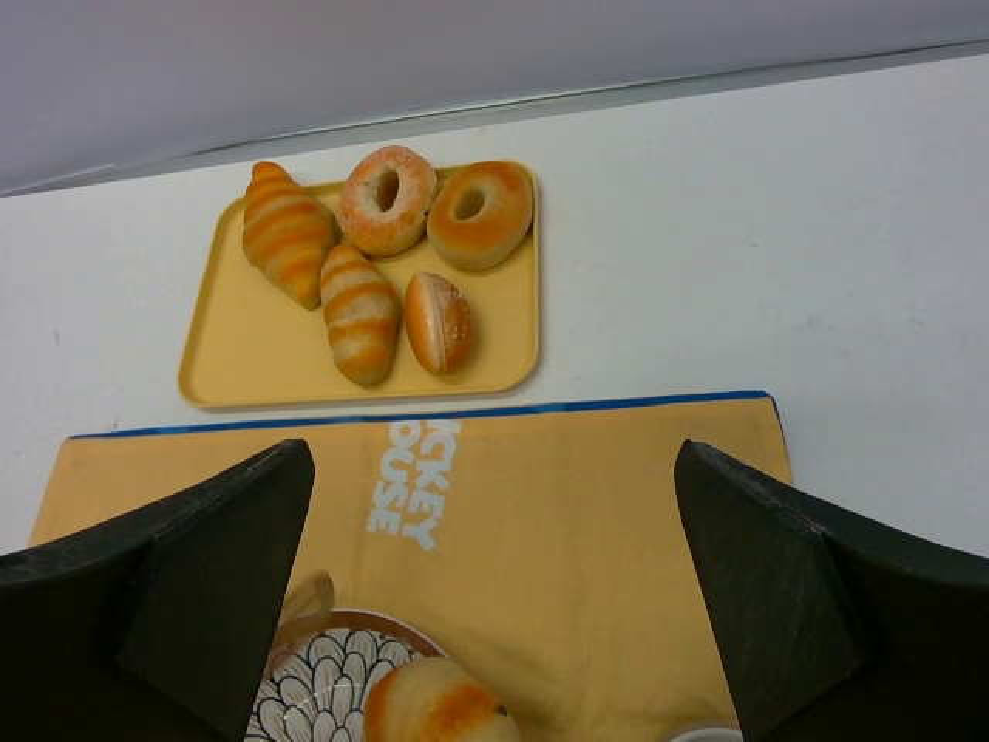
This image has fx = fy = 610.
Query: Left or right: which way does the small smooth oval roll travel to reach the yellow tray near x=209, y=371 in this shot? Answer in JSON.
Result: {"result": "left"}
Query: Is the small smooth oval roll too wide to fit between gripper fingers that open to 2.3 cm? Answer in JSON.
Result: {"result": true}
